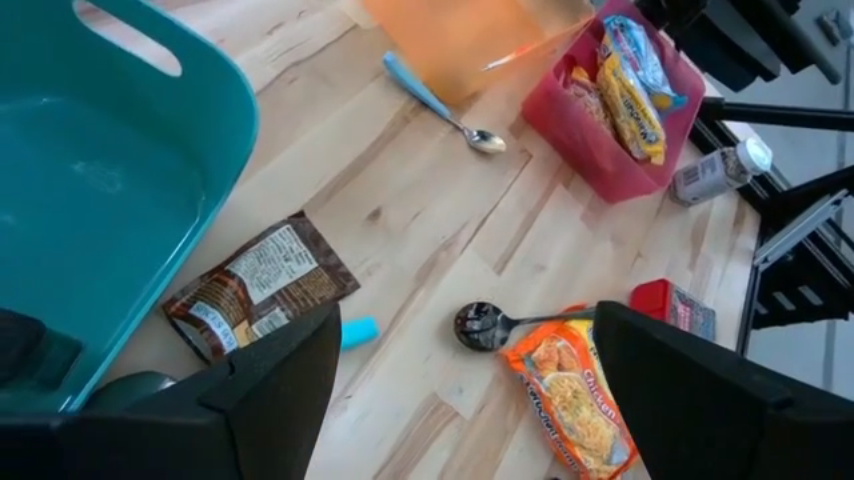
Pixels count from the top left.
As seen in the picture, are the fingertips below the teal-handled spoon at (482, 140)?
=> yes
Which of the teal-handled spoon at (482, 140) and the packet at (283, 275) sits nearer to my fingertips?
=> packet
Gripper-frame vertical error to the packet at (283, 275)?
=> 7.6 cm down
